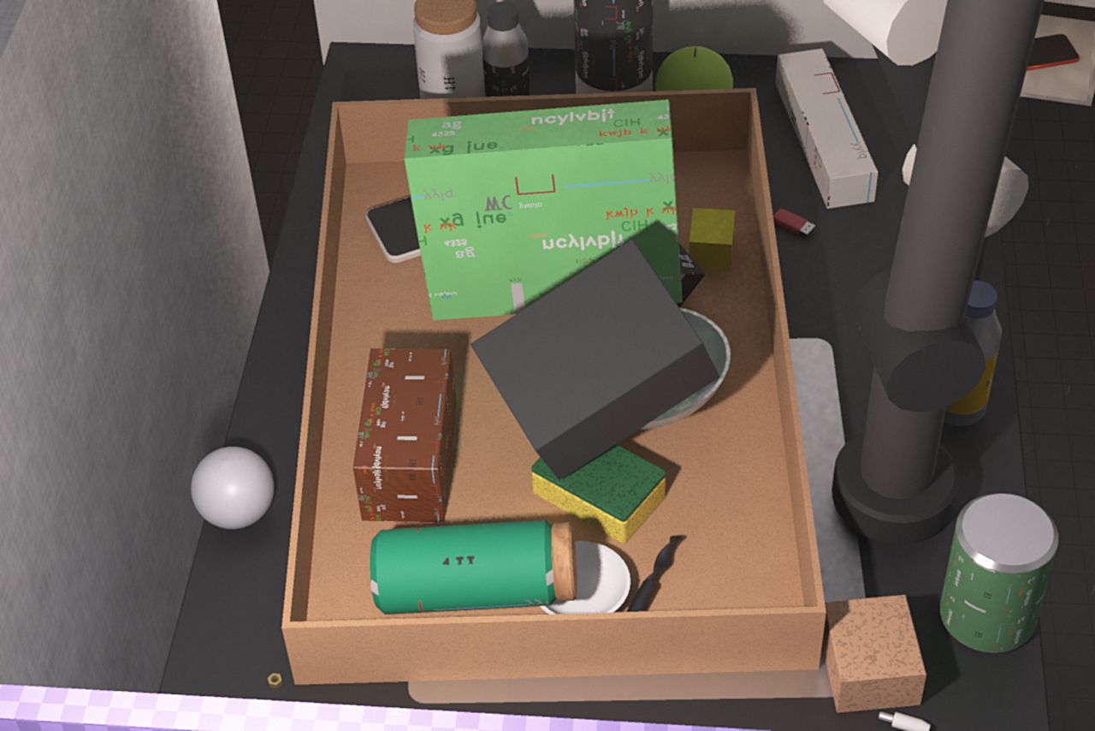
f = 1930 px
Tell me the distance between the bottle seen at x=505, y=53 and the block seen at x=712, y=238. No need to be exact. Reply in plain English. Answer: The 3D distance between the bottle seen at x=505, y=53 and the block seen at x=712, y=238 comes to 0.3 metres.
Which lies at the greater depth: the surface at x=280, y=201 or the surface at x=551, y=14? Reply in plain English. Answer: Of the surface at x=280, y=201 and the surface at x=551, y=14, the camera is farther from the surface at x=280, y=201.
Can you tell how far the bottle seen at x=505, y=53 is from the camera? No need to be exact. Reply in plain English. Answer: The distance between the camera and the bottle seen at x=505, y=53 comes out to 1.8 metres.
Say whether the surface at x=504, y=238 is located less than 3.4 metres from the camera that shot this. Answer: yes
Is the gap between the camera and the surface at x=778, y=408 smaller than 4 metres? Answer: yes
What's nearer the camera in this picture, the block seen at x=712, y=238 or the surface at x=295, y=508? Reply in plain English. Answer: In the depth comparison of the block seen at x=712, y=238 and the surface at x=295, y=508, the closer one is the surface at x=295, y=508.
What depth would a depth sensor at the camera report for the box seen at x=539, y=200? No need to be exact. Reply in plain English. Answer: The z-distance from the camera to the box seen at x=539, y=200 is 1.6 metres.
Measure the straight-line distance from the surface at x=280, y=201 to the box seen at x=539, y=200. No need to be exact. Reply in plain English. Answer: The distance separating the surface at x=280, y=201 and the box seen at x=539, y=200 is roughly 1.7 metres.
